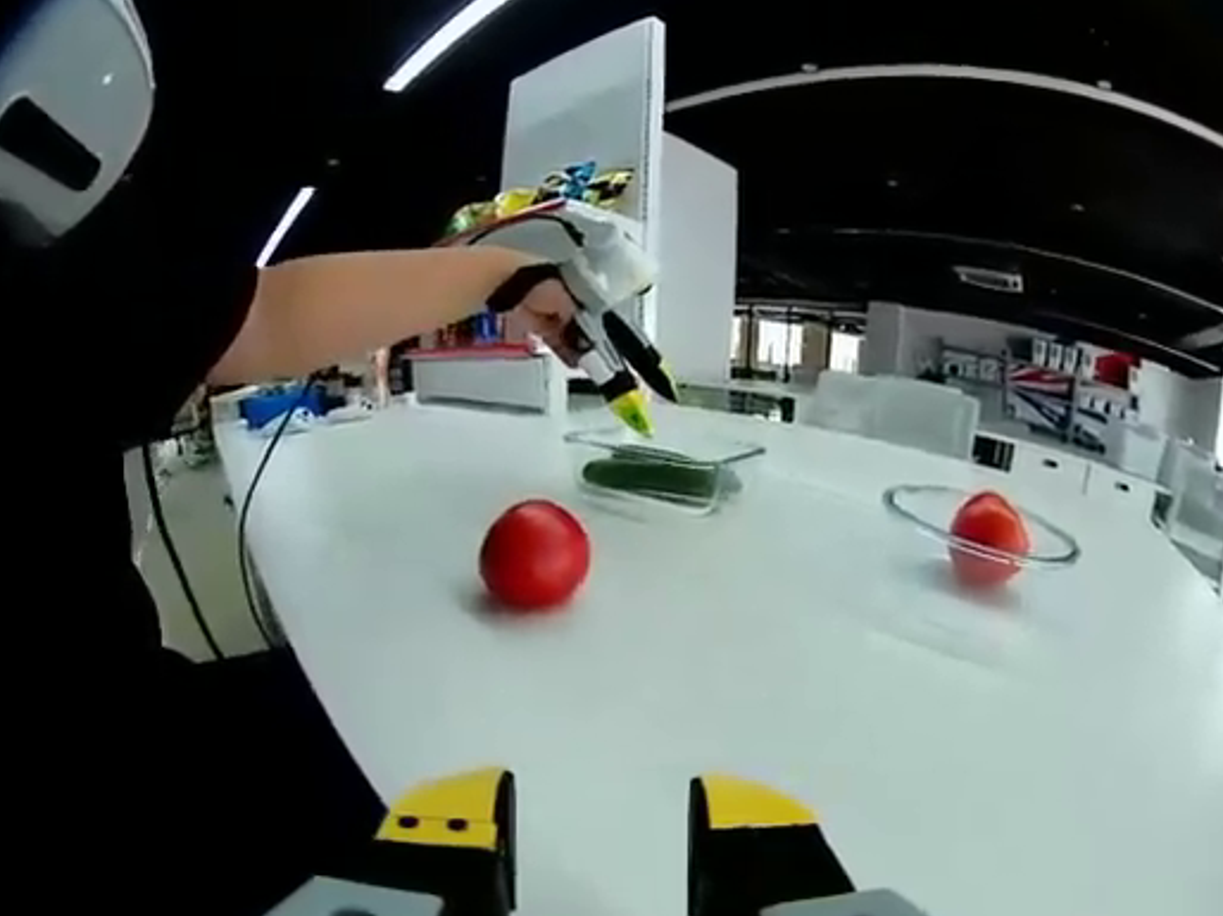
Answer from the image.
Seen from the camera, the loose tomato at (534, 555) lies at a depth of 29.7 cm.
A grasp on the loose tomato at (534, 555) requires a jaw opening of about 7.0 cm.
